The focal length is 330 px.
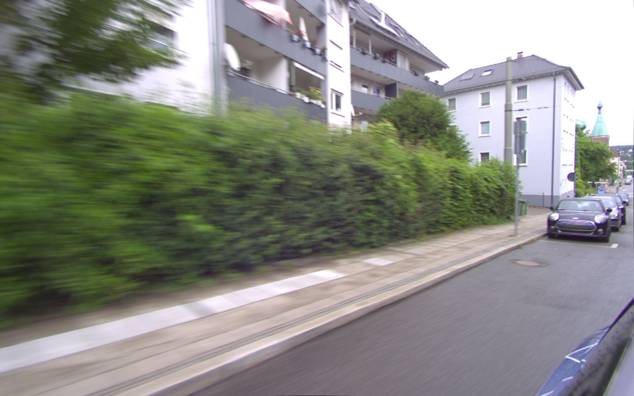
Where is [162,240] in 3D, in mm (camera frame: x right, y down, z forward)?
(-1989, 593, 4332)

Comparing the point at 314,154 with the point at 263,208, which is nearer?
the point at 263,208

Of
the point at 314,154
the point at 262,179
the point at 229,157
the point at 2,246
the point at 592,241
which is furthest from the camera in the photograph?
the point at 592,241

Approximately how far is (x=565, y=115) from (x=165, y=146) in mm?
38965

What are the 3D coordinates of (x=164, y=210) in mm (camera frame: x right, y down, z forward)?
(-1975, 207, 4370)

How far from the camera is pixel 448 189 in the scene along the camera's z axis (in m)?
10.7

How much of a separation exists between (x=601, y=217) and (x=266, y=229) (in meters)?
11.4

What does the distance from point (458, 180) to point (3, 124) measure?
38.2ft

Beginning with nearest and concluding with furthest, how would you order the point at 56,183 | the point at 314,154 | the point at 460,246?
the point at 56,183 → the point at 314,154 → the point at 460,246

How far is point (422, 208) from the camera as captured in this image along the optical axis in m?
9.56

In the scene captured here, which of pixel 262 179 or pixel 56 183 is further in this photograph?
pixel 262 179

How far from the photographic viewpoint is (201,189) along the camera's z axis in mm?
4545

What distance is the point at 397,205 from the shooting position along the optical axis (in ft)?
26.6

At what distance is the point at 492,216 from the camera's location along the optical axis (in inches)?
590

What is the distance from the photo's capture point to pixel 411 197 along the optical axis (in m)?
8.46

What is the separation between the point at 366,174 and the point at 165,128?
4.28 metres

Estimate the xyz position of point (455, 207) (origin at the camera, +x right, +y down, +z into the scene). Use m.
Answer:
(5.11, 0.45, 11.71)

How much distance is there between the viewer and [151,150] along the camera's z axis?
13.7ft

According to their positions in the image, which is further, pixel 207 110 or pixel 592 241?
pixel 592 241

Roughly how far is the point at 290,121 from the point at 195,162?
2.17 m

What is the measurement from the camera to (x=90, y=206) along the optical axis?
3740mm

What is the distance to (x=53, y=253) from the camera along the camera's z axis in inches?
130

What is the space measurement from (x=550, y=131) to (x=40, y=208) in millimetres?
39386
